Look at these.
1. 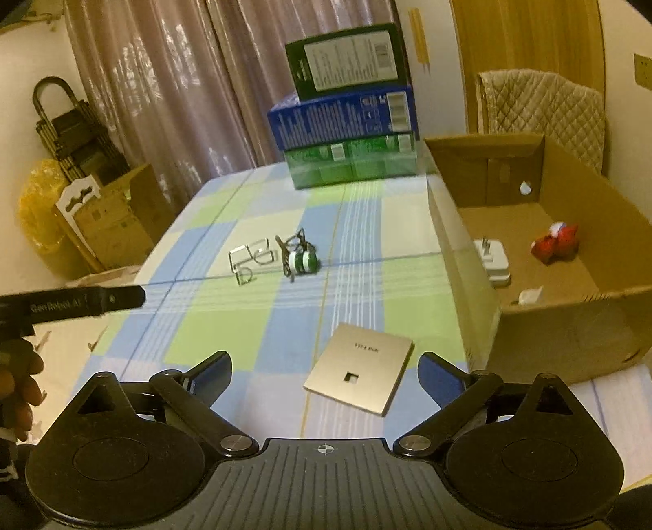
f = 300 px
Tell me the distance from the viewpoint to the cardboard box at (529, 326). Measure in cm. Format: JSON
{"estimate_cm": 16.3}
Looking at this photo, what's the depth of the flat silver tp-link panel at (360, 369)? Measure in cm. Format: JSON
{"estimate_cm": 29.6}
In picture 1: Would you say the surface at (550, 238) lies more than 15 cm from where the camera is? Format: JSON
{"estimate": true}
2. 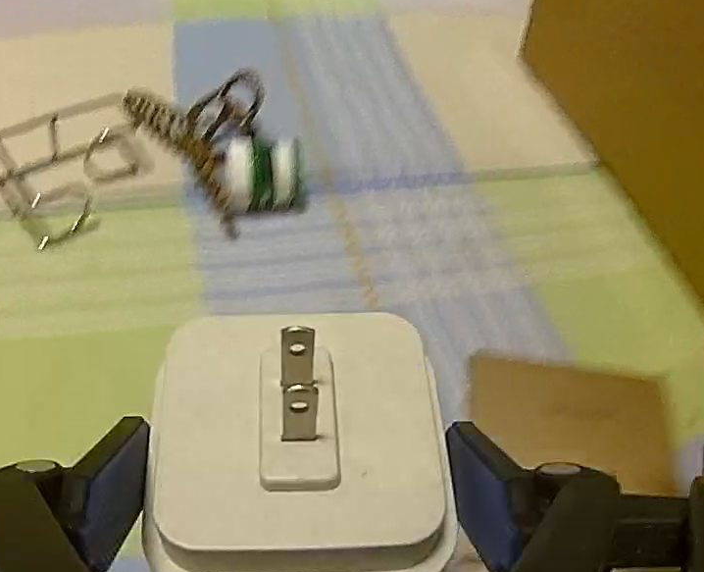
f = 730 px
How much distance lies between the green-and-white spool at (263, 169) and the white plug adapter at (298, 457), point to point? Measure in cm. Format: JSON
{"estimate_cm": 21.3}
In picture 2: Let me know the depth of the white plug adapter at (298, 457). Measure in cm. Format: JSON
{"estimate_cm": 13.3}
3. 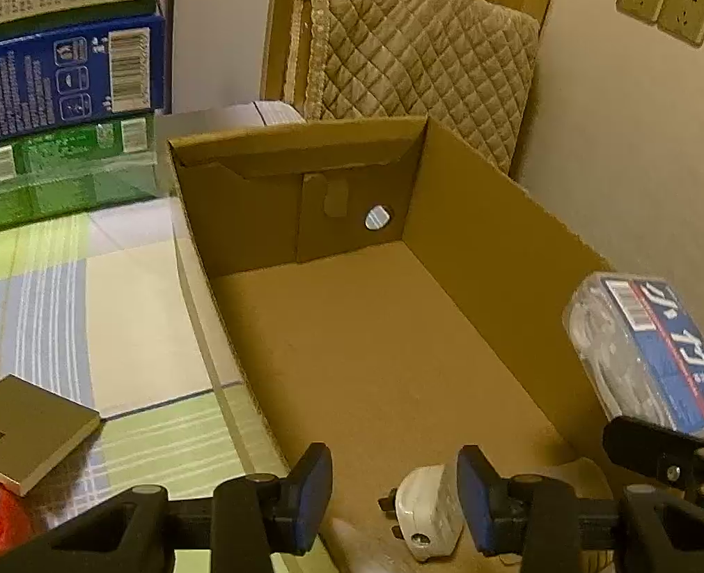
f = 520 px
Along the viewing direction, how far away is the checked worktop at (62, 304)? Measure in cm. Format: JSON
{"estimate_cm": 37.9}
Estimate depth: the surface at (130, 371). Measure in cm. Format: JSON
{"estimate_cm": 34.2}
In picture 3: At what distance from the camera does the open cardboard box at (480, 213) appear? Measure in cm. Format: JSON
{"estimate_cm": 37.8}
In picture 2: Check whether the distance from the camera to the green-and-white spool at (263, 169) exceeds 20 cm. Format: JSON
{"estimate": true}
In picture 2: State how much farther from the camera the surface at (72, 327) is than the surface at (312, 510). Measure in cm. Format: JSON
{"estimate_cm": 15.3}
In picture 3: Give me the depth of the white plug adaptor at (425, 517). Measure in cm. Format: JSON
{"estimate_cm": 24.2}
